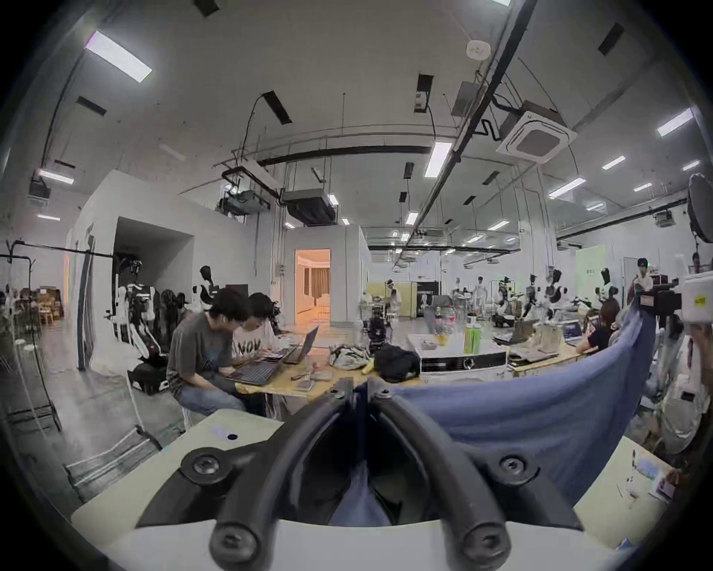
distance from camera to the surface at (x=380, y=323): 2.41 meters.
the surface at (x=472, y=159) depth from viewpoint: 5.16 meters.
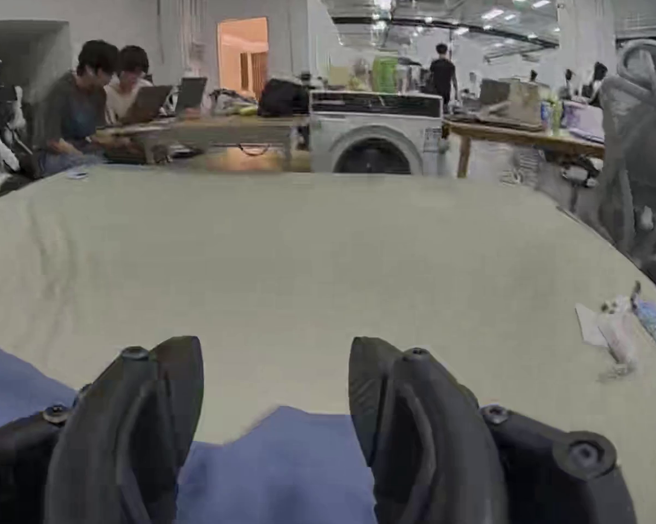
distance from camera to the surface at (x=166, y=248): 0.54 meters.
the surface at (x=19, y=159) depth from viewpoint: 1.74 meters.
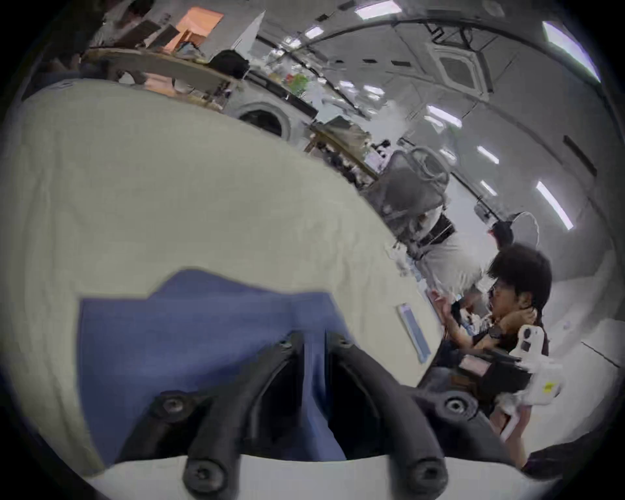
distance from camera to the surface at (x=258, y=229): 0.25 meters.
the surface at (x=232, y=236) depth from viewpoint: 0.21 meters.
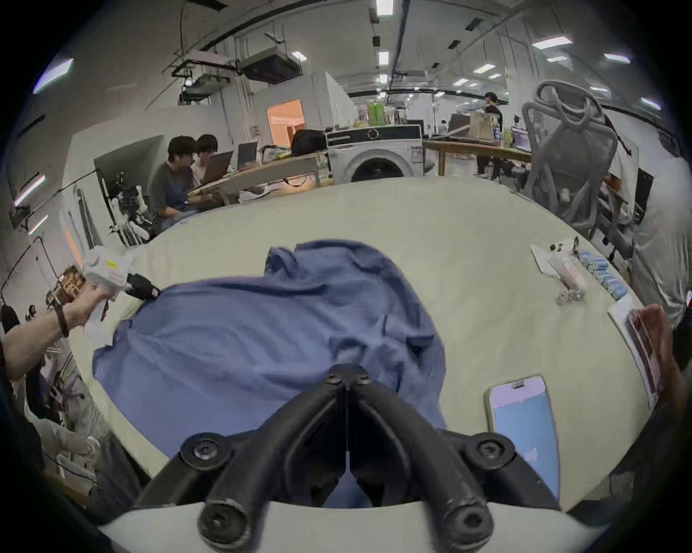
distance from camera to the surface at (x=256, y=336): 0.23 meters.
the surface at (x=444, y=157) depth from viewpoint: 1.06 meters.
